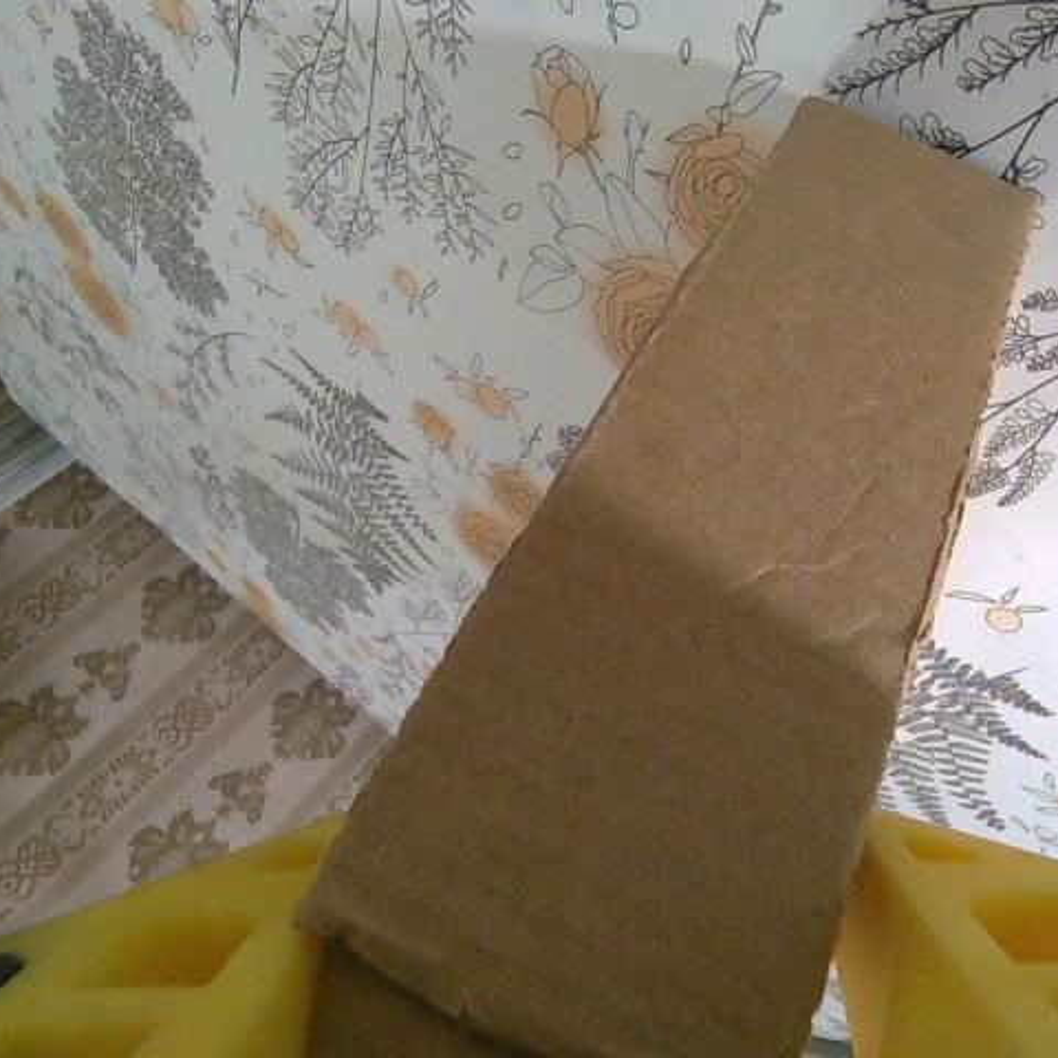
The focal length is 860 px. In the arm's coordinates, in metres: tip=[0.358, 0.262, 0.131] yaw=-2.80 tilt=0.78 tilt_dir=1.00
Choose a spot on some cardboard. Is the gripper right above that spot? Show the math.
Cardboard: at (596, 854)
Spot straight below the gripper: (1012, 318)
Gap right in the picture ≈ 0.004 m
Gap up in the picture ≈ 0.023 m (as if seen from straight overhead; perspective puts the point's pixel below the landing spot)
Picture right, in the arm's axes = (cos(yaw), sin(yaw)) = (cos(-2.80), sin(-2.80)) = (-0.942, -0.335)
Picture up, in the arm's axes = (-sin(yaw), cos(yaw)) = (0.335, -0.942)
Move = gap right × picture right + gap up × picture up = 0.004 × (-0.942, -0.335) + 0.023 × (0.335, -0.942) = (0.004, -0.023) m
Goal = tip + move = (0.358, 0.262) + (0.004, -0.023) = (0.362, 0.239) m
Length of the move = √(0.004² + (-0.023)²) = 0.023 m
Lined up (within 0.02 m)? 0.023 ≥ 0.02, so no
